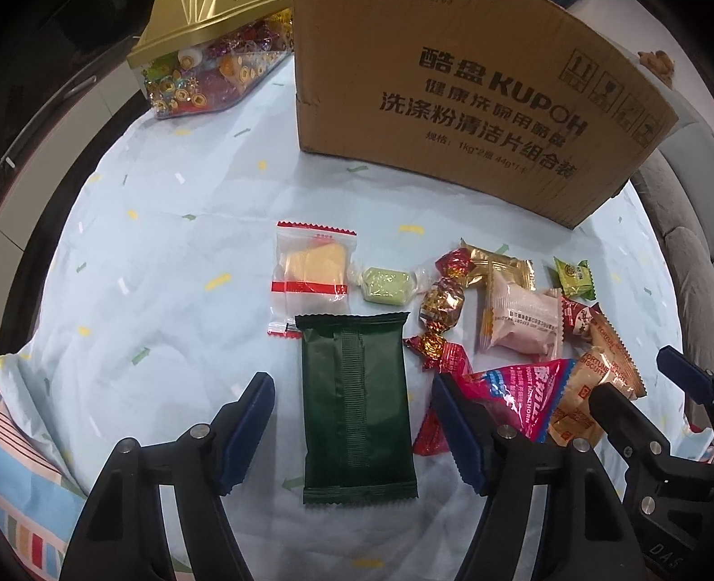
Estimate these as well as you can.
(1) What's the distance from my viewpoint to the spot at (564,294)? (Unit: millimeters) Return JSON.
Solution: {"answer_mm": 153}
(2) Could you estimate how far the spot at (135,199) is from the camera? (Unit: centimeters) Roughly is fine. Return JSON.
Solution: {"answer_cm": 16}
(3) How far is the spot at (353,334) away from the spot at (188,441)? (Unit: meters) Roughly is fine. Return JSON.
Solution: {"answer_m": 0.08}
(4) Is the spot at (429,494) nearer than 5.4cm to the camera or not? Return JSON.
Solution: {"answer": false}
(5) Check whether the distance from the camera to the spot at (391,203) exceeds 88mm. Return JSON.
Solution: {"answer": true}
